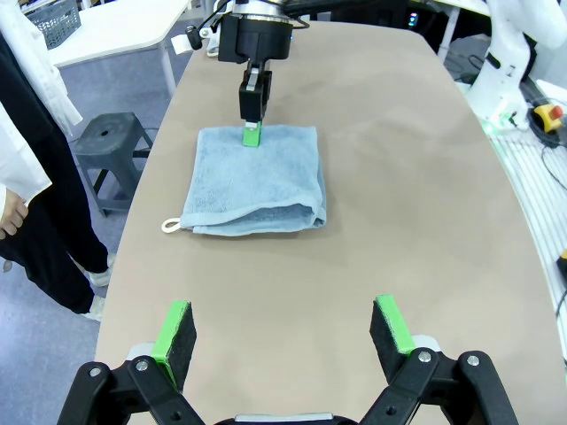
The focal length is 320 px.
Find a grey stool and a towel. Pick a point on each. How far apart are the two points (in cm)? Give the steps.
Grey stool: pixel (110, 146), depth ≈ 116.0 cm
Towel: pixel (258, 181), depth ≈ 43.2 cm
Offset across the image ≈ 71.1 cm
Depth offset = 116.0 - 43.2 = 72.8 cm
Total distance = √(offset across the image² + depth offset²) = √(71.1² + 72.8²) = 101.8 cm
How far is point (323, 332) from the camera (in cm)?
32.7
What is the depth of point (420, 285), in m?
0.354
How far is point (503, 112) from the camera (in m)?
0.686
